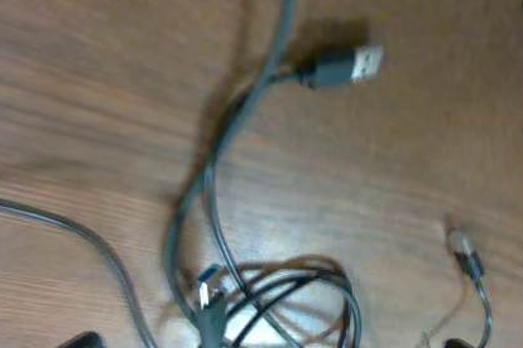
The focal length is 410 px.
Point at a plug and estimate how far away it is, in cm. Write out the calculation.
Location: (345, 67)
Endpoints: (339, 51), (346, 83)
Size in the image = √((346 - 339)² + (83 - 51)²) = 33 px
Physical size ≈ 1.2 cm
Distance = focal length · physical size / size in the image = 410 · 1.2 / 33 = 14.9 cm
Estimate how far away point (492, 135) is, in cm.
21.2
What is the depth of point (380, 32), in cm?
16.5
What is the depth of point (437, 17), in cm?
17.1
